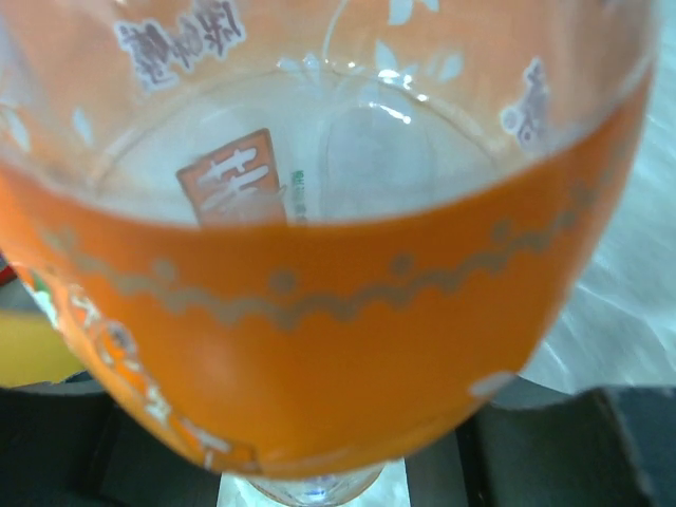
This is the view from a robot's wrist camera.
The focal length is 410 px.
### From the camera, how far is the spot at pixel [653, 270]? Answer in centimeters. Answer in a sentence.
The spot at pixel [653, 270] has a depth from the camera of 24.4 centimeters.

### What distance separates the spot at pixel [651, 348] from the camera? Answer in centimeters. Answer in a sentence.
From the lens, the spot at pixel [651, 348] is about 23.8 centimeters away.

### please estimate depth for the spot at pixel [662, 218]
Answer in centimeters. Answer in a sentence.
The spot at pixel [662, 218] has a depth from the camera of 24.6 centimeters.

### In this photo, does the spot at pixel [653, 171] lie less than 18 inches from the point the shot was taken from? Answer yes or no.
yes

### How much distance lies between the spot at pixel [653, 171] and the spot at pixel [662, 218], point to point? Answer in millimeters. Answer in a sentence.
A string stretched from the spot at pixel [653, 171] to the spot at pixel [662, 218] would measure 30 millimeters.

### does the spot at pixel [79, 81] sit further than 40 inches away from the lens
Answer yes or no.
no

